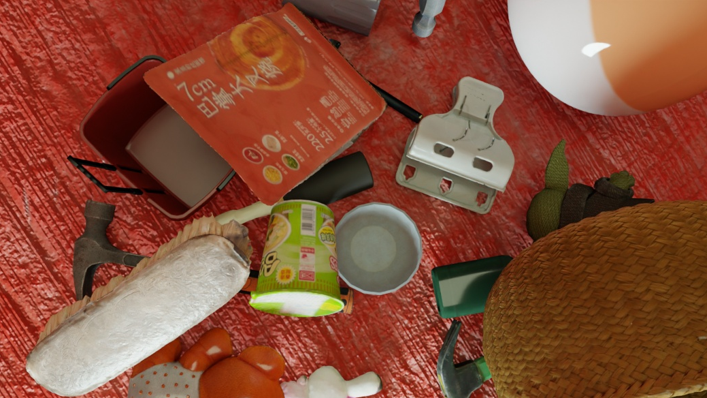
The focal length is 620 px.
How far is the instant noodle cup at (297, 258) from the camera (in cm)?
67.3
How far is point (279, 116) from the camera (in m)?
0.590
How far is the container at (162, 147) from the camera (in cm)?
62.7
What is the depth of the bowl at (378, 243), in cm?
73.3
